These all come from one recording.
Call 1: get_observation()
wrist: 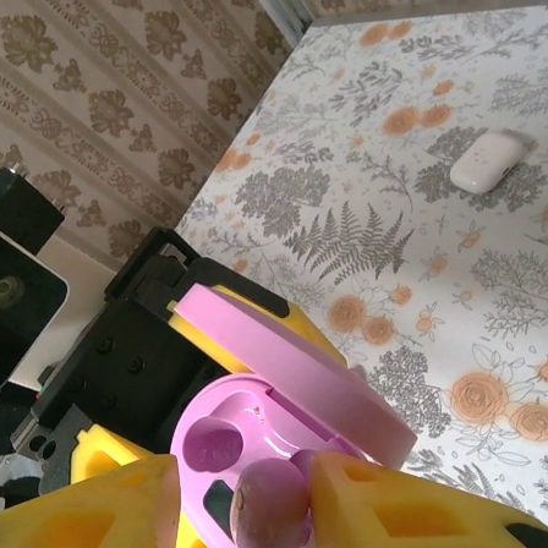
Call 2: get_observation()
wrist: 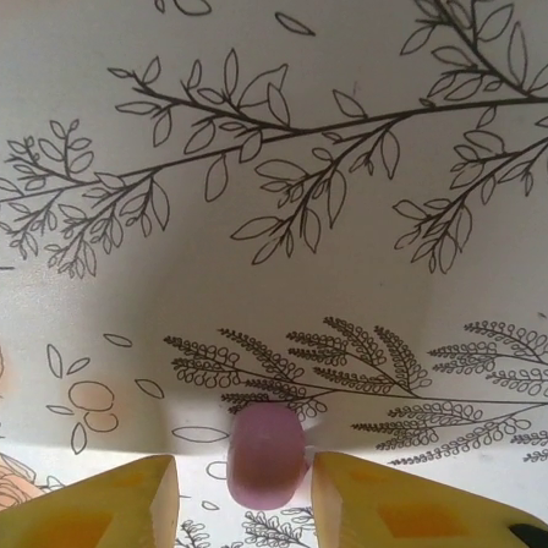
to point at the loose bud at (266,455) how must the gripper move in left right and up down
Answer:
Right: 0.4 centimeters, up: 0.6 centimeters
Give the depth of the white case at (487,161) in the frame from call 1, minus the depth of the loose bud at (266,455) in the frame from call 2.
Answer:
33.8 centimeters
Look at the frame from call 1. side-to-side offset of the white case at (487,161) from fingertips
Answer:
Right: 22.5 centimeters
